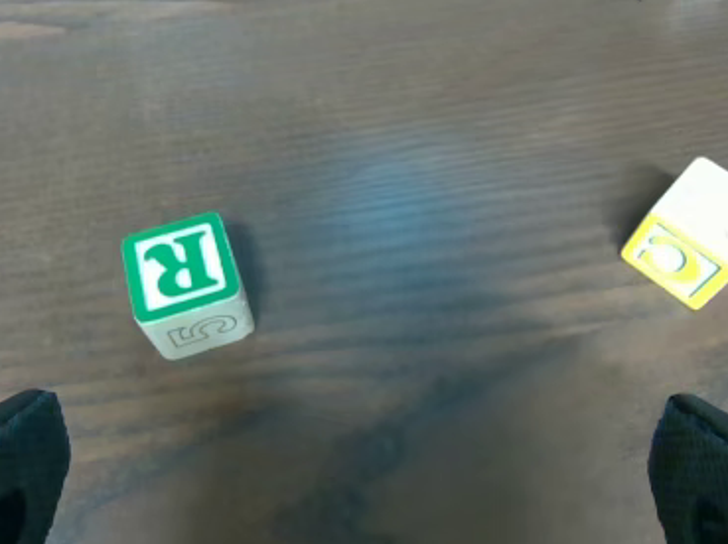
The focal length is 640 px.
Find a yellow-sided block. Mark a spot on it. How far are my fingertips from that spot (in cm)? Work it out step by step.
Where the fingertips would meet: at (347, 428), depth ~ 9.5 cm
Yellow-sided block: at (671, 259), depth ~ 20.0 cm
Forward = object depth - fingertip depth = 20.0 - 9.5 = 10.5 cm
Right of the fingertips ~ 10.0 cm
Down from the fingertips ~ -1.6 cm
Straight-line distance = sqrt(forward**2 + right**2 + down**2) = sqrt(10.5**2 + 10.0**2 + (-1.6)**2) = 14.6 cm
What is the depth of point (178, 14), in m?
0.286
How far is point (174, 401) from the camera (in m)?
0.193
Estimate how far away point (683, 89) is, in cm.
26.0
